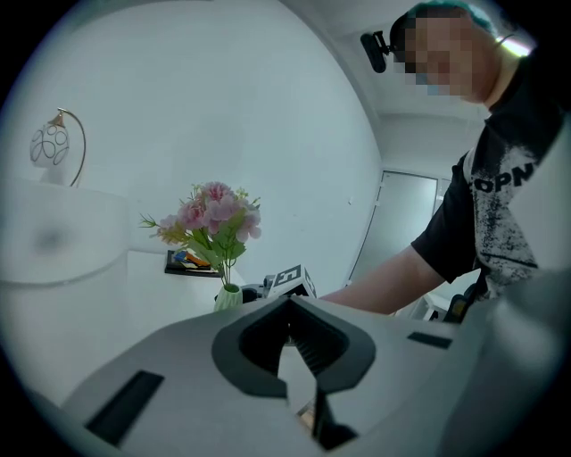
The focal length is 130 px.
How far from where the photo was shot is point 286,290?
193 mm

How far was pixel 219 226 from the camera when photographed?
17.0 centimetres

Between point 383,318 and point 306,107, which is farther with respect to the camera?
point 306,107

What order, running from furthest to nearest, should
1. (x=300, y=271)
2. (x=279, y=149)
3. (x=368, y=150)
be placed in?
1. (x=368, y=150)
2. (x=279, y=149)
3. (x=300, y=271)

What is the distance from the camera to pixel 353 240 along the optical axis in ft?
5.428

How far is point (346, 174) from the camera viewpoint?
1.144 metres

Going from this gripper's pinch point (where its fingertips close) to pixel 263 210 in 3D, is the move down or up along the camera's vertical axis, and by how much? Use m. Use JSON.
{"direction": "up", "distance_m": 0.151}

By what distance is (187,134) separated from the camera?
0.369 m

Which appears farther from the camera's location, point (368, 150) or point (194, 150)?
point (368, 150)

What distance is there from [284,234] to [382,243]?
178.9 centimetres

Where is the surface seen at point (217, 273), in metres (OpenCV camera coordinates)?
(-0.254, 0.165, 0.452)

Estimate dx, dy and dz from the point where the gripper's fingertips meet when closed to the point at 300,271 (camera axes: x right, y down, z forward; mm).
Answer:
(16, 20, 114)

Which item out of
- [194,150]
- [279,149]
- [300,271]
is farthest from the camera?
[279,149]

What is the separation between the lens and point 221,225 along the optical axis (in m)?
0.170

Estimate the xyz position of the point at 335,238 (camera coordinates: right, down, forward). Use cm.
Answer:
(48.9, 10.0, 130.2)

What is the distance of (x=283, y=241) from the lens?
0.848 meters

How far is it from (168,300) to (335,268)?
5.043ft

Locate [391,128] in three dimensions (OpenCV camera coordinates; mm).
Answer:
(1895, -1823, 1717)

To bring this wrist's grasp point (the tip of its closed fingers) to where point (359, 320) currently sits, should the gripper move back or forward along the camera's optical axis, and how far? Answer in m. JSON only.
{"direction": "back", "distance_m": 0.048}

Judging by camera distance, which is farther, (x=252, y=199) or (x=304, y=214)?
(x=304, y=214)

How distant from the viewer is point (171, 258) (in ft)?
1.256

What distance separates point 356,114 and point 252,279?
1755 mm

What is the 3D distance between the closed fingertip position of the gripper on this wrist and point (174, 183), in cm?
55.6

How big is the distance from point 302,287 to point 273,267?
2.250 ft

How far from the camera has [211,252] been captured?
18.5 cm

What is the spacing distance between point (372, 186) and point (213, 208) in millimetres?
2099

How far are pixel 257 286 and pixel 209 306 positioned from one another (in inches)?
6.72
